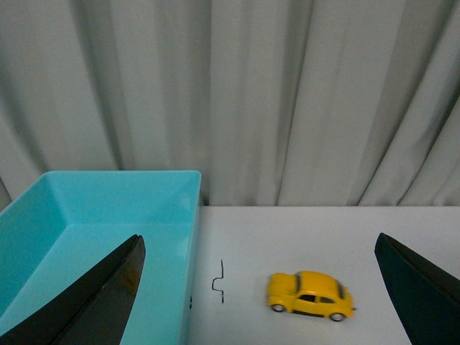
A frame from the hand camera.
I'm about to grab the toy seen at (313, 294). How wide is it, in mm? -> roughly 52 mm
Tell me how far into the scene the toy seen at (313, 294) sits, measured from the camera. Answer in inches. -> roughly 13.3 in
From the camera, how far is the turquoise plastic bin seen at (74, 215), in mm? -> roughly 478 mm
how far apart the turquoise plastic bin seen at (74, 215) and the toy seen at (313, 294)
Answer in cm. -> roughly 39.3 cm
